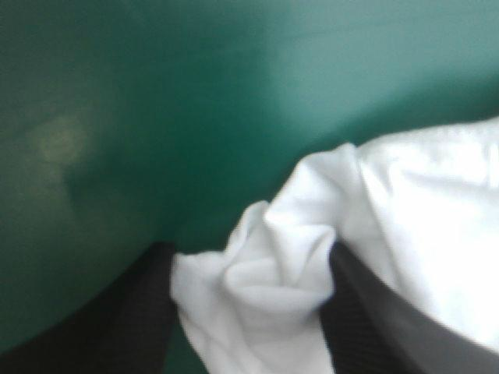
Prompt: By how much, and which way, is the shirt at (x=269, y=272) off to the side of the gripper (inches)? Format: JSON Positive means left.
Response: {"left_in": -0.2}

